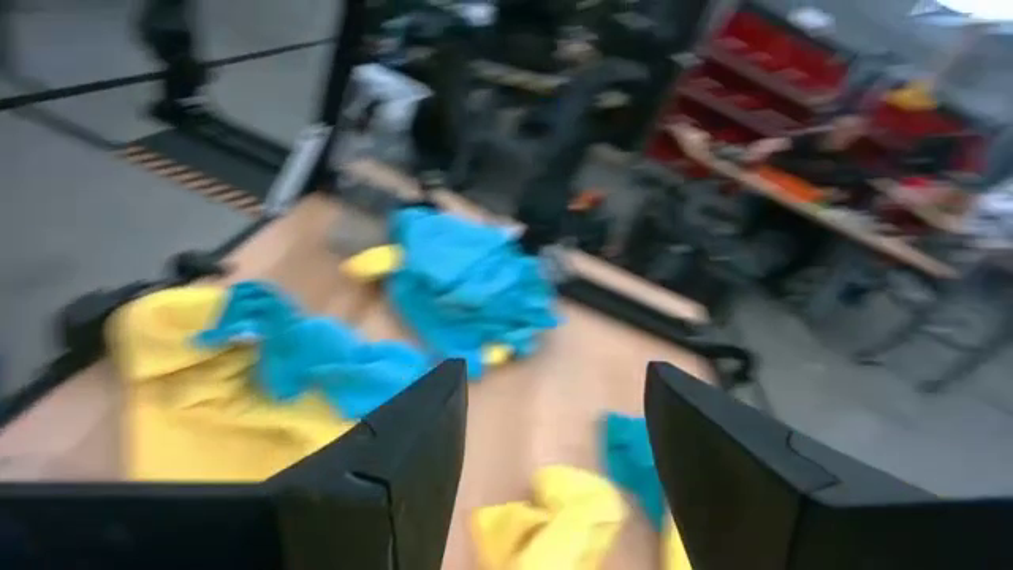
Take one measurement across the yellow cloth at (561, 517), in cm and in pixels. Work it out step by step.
Actual span ≈ 14.2 cm
Opposite edges: (474, 517), (624, 517)
Apparent span = 624 - 474 = 150 px
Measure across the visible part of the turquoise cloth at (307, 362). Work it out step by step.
Actual span ≈ 8.5 cm
Opposite edges: (291, 400), (327, 319)
Apparent span = sqrt((327 - 291)^2 + (400 - 319)^2) = 89 px
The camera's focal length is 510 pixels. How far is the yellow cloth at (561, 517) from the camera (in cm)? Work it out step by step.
Depth = focal length * actual span / apparent span = 510 * 14.2 / 150 = 48.3 cm
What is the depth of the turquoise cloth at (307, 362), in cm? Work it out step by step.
Depth = focal length * actual span / apparent span = 510 * 8.5 / 89 = 48.7 cm
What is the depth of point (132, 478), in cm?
39.3
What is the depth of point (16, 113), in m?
1.983
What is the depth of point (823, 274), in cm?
348.2
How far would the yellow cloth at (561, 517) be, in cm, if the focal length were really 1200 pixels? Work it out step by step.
Depth = focal length * actual span / apparent span = 1200 * 14.2 / 150 = 113.6 cm
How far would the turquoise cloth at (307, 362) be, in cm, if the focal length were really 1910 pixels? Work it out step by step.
Depth = focal length * actual span / apparent span = 1910 * 8.5 / 89 = 182.4 cm
